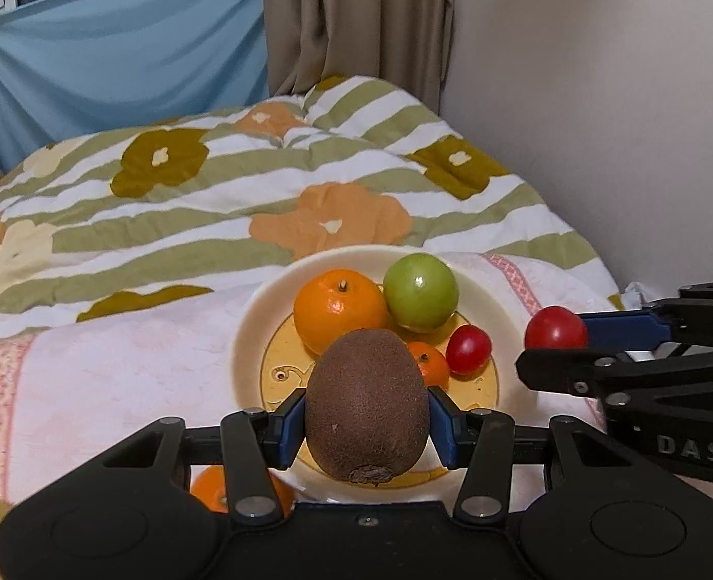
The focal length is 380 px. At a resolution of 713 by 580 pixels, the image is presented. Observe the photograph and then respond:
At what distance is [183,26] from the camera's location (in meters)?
0.991

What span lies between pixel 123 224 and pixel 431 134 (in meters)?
0.744

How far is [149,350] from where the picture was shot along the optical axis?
0.860 feet

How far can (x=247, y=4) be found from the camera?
101.6 cm

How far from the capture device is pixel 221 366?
257 mm

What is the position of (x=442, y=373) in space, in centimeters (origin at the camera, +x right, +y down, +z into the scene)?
(5.3, 5.1, 22.6)

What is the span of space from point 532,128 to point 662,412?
1.081 metres

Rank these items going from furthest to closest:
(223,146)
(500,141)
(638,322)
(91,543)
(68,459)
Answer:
(500,141) → (223,146) → (68,459) → (638,322) → (91,543)

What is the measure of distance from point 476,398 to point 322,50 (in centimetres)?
109.3

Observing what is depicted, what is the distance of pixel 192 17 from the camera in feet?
3.218

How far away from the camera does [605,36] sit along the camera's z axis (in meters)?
0.591

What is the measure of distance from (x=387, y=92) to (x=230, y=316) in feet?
2.959

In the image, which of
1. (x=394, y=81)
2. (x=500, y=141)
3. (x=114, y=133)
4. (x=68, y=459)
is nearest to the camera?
(x=68, y=459)

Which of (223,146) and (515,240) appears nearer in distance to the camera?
(515,240)

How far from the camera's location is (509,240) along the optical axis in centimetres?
61.8

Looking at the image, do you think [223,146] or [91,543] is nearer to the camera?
[91,543]

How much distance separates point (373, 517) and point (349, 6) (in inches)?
48.50

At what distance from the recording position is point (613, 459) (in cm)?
7.1

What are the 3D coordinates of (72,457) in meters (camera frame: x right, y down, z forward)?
(-0.201, 0.113, 0.194)

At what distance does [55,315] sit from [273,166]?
511 millimetres

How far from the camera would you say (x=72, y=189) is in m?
0.731

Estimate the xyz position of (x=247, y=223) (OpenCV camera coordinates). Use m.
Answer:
(-0.194, -0.119, 0.658)

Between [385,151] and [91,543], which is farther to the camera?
[385,151]
